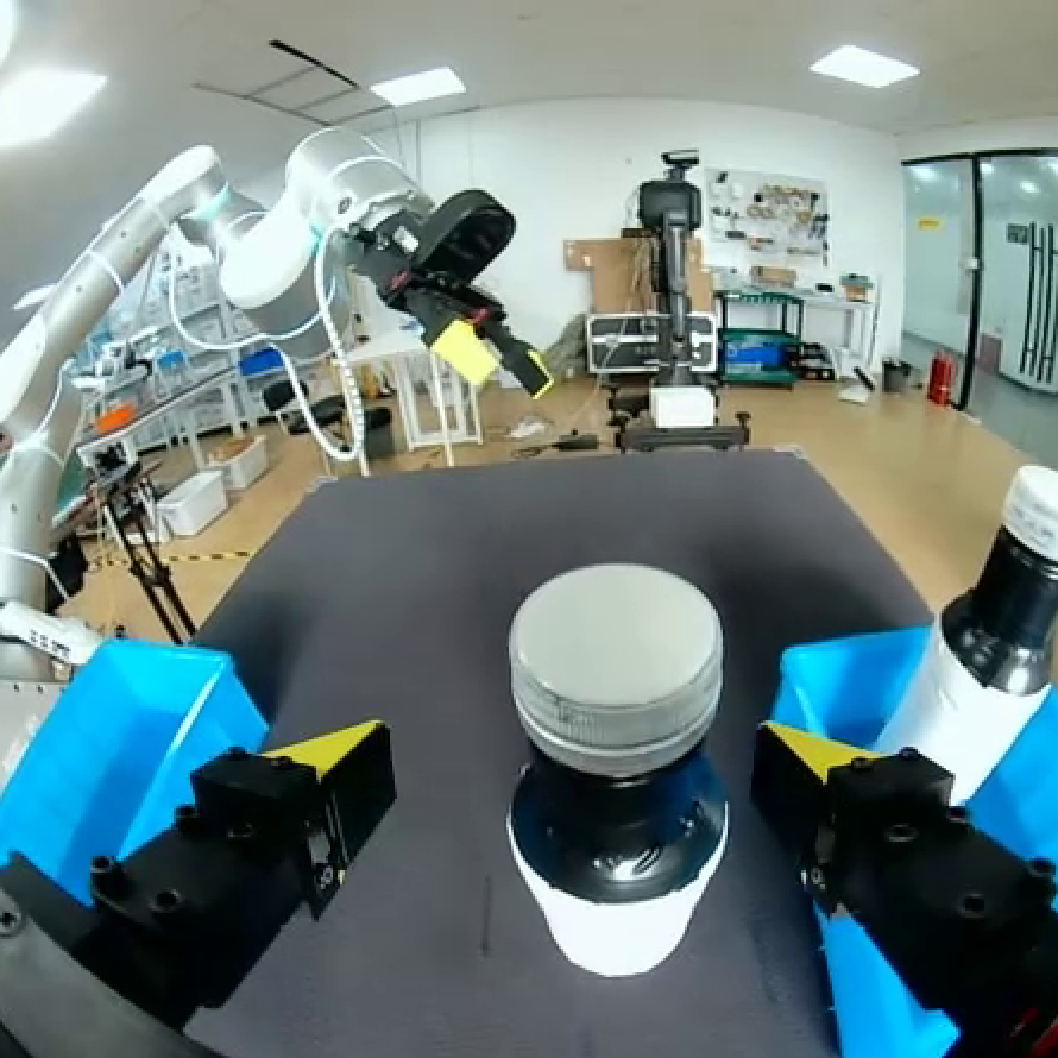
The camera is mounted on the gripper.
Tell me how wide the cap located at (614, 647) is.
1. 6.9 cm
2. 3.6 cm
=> 2.
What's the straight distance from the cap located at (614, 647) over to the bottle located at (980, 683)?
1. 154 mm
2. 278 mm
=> 1.
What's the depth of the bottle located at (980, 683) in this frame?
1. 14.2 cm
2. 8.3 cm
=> 1.
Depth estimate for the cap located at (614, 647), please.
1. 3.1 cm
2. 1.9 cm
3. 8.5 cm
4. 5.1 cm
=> 3.
